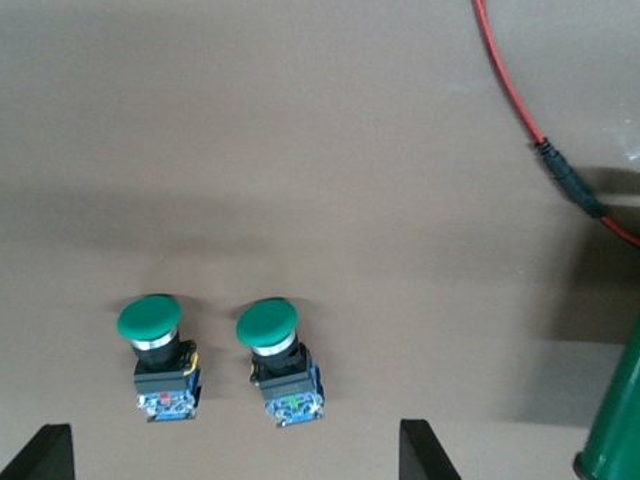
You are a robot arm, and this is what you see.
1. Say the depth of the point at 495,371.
About 380 mm
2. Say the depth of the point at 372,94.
About 293 mm
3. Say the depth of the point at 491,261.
About 342 mm
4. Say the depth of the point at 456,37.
About 283 mm
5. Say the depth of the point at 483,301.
About 355 mm
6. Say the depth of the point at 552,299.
About 357 mm
